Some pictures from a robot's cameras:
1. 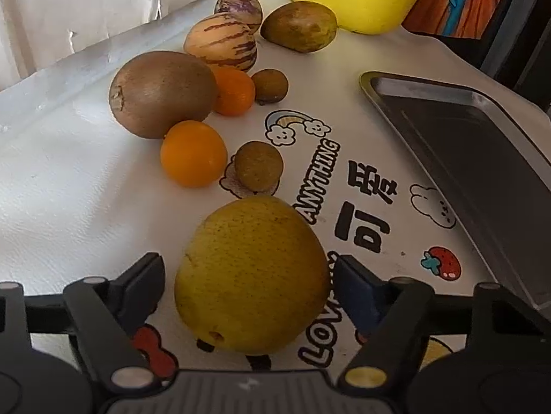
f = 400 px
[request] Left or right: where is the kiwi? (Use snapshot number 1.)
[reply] Left
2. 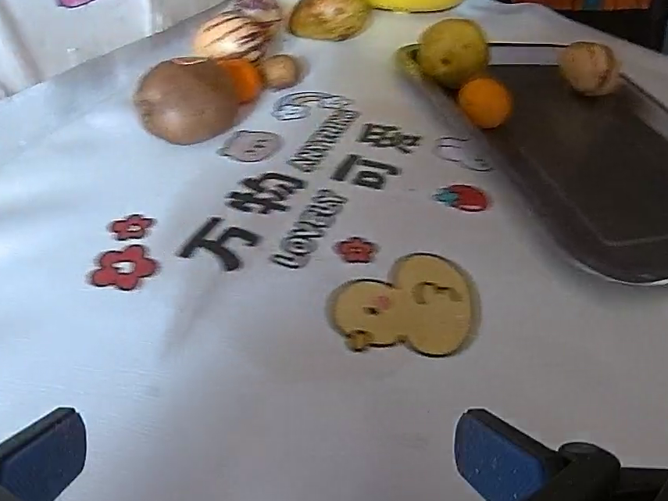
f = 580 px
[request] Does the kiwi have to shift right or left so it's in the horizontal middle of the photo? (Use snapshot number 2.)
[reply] Right
